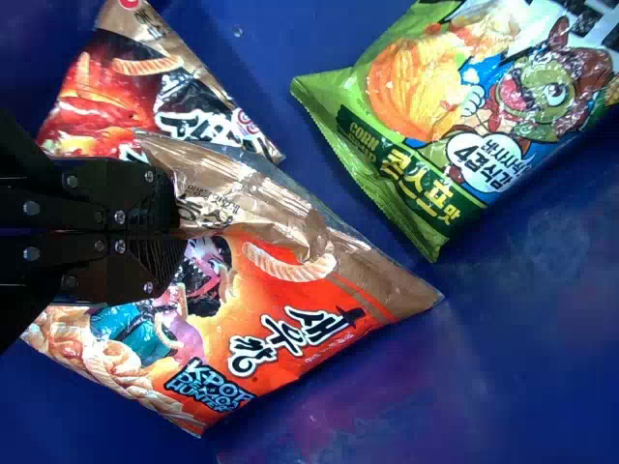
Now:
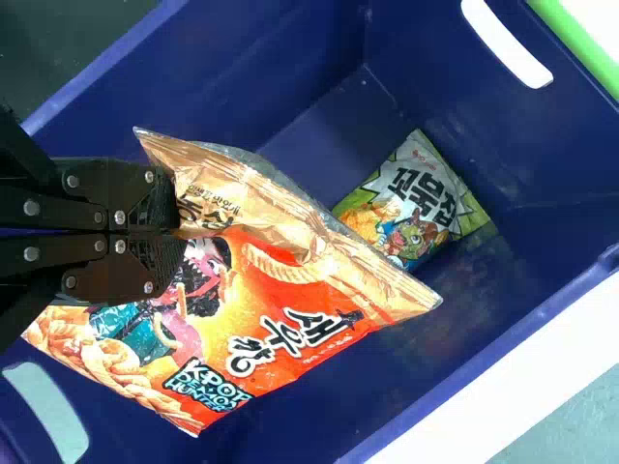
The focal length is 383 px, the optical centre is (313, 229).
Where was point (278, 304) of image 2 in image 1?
moved
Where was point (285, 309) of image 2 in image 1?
moved
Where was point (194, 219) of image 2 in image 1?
moved
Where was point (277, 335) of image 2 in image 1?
moved
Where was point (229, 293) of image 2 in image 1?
moved
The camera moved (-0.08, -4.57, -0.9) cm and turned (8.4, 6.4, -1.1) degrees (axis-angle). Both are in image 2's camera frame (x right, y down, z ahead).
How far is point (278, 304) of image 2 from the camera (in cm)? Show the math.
Match in image 1: it moved, so can't triangulate
Estimated depth ≈ 17.5 cm
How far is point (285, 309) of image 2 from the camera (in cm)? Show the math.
Match in image 1: it moved, so can't triangulate
Estimated depth ≈ 17.6 cm
